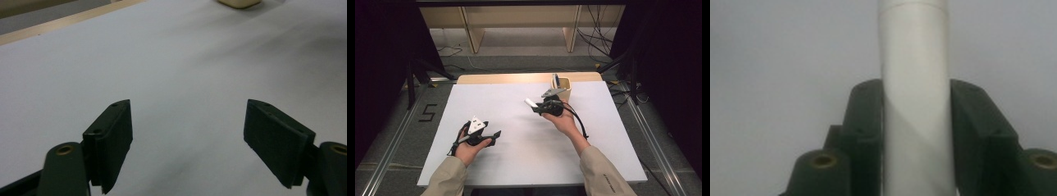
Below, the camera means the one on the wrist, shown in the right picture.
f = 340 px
**In this picture, how far from the camera is the point at 1000,125?
(A) 0.02 m
(B) 0.14 m
(C) 0.04 m
(D) 0.08 m**
(D)

**The white tube at 915,108 and the point at 722,34: which one is nearer to the camera?
(A) the point at 722,34
(B) the white tube at 915,108**
(B)

**How do the point at 712,19 and the point at 948,124 compare, which is closer to the camera?
(A) the point at 948,124
(B) the point at 712,19**
(A)

**Along the optical axis, what's the offset from the point at 883,103 to the point at 791,71?
(A) 0.12 m
(B) 0.08 m
(C) 0.18 m**
(A)

